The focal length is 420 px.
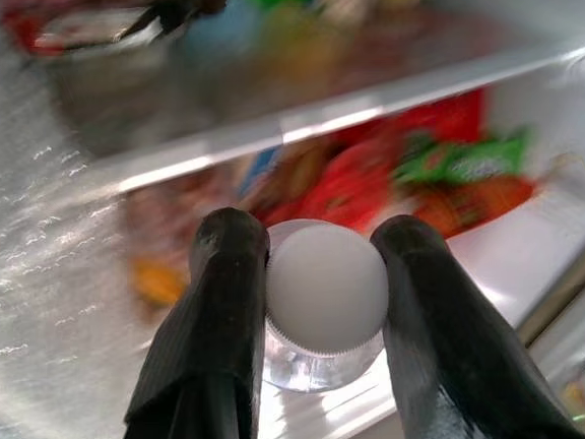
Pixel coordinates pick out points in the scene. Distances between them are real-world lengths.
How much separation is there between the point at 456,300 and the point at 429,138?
1.450ft

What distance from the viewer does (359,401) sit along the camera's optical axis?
68.9 cm

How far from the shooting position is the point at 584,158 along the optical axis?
49.5 cm

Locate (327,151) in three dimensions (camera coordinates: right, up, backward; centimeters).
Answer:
(4.2, 8.0, -48.4)

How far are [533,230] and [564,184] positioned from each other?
8.7cm

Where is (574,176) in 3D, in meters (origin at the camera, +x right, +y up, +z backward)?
(0.354, 0.054, -0.513)

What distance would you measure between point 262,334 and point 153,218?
34.2cm

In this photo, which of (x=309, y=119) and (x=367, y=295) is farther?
(x=309, y=119)

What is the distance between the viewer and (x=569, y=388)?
63.6 centimetres

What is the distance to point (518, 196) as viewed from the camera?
54.6 cm

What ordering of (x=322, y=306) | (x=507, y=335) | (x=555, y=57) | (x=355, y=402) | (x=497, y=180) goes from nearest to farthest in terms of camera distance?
(x=507, y=335)
(x=322, y=306)
(x=555, y=57)
(x=497, y=180)
(x=355, y=402)

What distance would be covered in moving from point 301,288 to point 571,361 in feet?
2.296

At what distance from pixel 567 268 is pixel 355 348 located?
62.3 centimetres

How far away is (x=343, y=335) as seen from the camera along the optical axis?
3.30 inches

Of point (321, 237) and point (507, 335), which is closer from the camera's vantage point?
point (507, 335)

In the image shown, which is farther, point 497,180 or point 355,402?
point 355,402

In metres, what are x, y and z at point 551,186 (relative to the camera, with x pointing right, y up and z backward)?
(0.345, 0.044, -0.542)

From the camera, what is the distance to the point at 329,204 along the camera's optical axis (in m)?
0.484

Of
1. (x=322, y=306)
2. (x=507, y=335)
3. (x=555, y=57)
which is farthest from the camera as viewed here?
(x=555, y=57)

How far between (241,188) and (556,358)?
21.90 inches

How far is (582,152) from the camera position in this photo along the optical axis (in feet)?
1.622

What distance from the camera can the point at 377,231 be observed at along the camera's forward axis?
0.100 metres

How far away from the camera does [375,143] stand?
47.0cm
